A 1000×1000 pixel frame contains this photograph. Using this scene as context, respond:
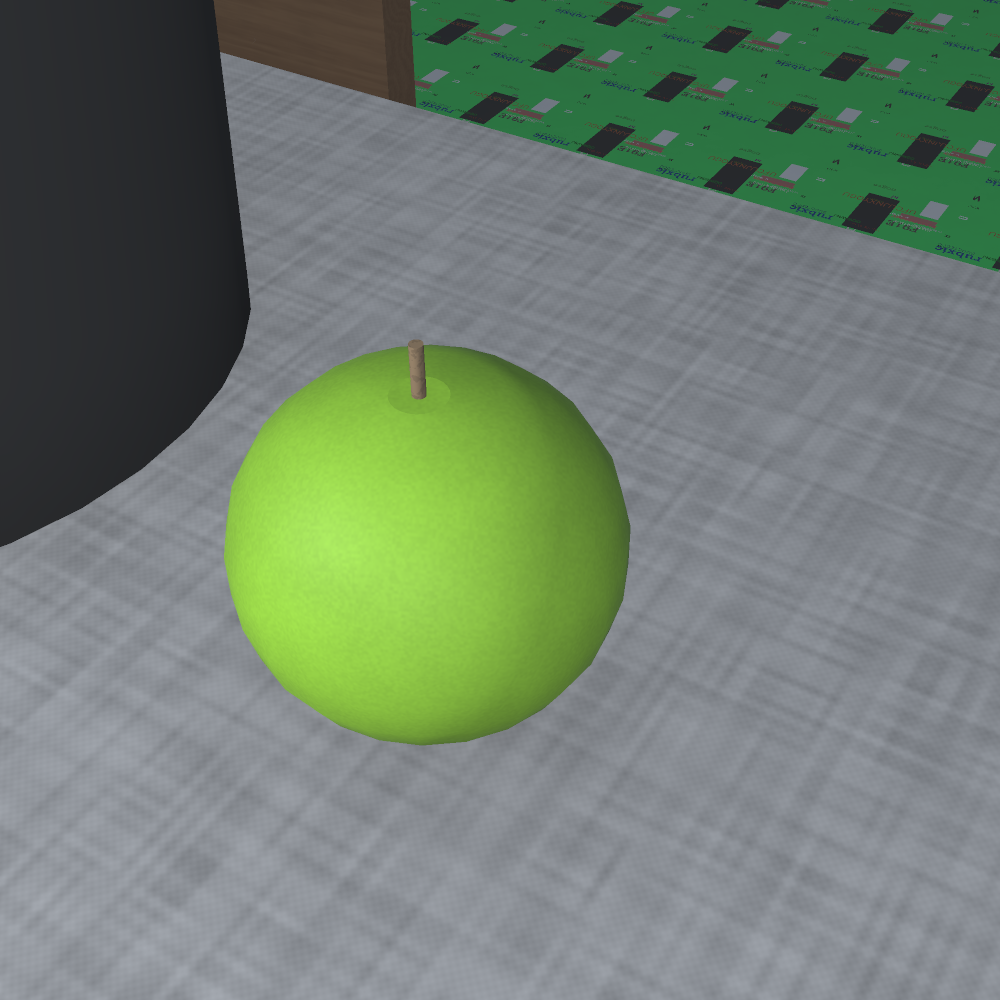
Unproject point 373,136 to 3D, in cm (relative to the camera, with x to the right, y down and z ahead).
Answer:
(-3.9, -11.3, 44.4)

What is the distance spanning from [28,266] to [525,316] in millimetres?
135

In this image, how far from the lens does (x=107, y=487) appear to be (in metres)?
0.32

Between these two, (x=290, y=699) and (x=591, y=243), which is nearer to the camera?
(x=290, y=699)

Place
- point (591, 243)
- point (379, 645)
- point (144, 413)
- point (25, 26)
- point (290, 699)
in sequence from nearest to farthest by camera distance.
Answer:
point (379, 645) → point (25, 26) → point (290, 699) → point (144, 413) → point (591, 243)

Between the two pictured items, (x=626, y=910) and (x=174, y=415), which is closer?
(x=626, y=910)

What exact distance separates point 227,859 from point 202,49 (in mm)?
171

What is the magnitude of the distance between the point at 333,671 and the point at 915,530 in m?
0.14

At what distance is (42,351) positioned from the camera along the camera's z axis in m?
0.29

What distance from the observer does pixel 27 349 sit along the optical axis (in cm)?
28.4

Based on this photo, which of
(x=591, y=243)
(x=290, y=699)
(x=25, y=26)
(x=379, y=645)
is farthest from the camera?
(x=591, y=243)

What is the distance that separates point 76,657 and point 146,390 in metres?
0.07

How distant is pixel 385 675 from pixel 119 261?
0.12 m

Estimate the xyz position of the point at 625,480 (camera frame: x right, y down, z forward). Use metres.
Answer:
(0.028, -0.004, 0.319)

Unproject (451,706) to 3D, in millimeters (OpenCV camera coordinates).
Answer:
(-8, 33, 232)

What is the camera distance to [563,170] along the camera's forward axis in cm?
42.6

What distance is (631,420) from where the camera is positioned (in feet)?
1.10

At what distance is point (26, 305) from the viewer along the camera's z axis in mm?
278

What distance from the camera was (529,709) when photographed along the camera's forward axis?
242 mm

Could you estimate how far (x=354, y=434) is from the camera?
0.23m

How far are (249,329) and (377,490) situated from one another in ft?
0.51

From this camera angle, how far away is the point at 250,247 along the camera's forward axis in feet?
1.30

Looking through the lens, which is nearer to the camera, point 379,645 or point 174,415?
point 379,645
